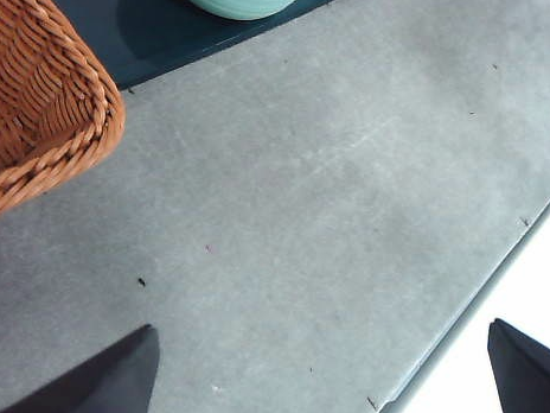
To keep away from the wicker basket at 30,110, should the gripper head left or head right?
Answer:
right
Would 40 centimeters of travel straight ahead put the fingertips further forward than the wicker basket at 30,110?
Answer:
Yep
